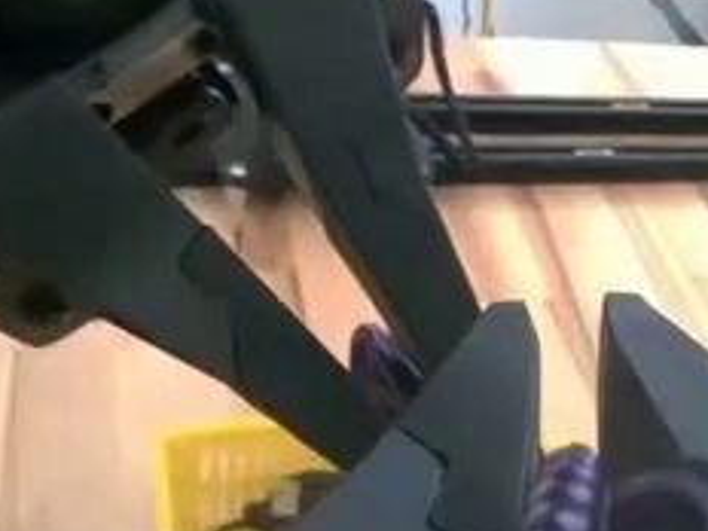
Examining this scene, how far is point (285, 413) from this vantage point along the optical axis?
12.3 cm

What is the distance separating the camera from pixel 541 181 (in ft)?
2.064

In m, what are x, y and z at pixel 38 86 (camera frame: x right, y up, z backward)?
(-0.035, 0.020, -0.116)

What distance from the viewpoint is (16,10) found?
0.404 ft

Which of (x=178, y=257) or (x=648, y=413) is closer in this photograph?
(x=648, y=413)

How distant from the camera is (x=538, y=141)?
64.3 cm

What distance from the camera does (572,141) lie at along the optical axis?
25.56 inches

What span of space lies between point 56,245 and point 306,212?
1.500ft

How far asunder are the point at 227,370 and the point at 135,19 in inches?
1.94

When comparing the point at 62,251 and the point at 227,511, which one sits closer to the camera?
the point at 62,251

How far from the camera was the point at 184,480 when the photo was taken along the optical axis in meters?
0.391

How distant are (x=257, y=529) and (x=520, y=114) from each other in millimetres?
367

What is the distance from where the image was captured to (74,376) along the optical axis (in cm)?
47.2

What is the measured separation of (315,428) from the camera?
0.124 m

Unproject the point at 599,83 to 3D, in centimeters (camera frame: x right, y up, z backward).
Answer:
(18.6, 13.7, -72.7)
